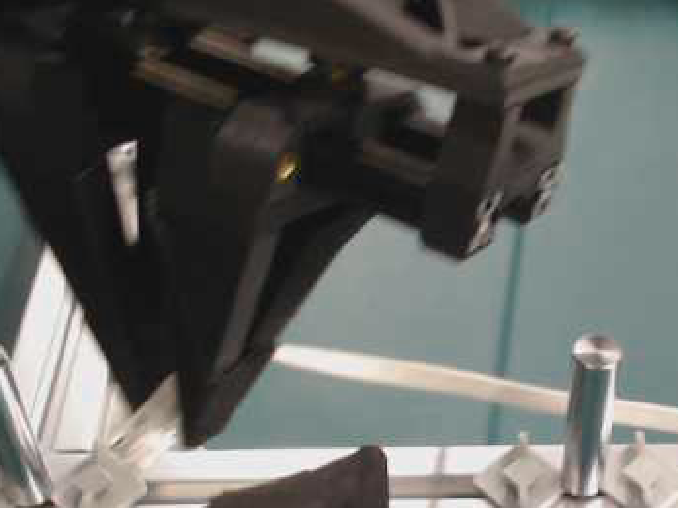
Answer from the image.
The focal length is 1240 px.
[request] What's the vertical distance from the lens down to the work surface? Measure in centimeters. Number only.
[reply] 29.9
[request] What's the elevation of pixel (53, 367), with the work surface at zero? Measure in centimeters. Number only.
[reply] 2.8
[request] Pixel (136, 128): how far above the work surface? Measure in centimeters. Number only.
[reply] 14.9
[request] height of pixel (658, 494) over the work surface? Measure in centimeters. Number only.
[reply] 3.2
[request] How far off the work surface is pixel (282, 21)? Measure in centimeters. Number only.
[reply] 18.2
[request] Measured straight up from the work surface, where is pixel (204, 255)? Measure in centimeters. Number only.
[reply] 13.5
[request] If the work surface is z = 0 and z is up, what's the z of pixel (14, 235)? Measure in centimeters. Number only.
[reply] 0.0
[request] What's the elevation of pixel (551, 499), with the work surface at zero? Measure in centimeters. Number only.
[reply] 3.1
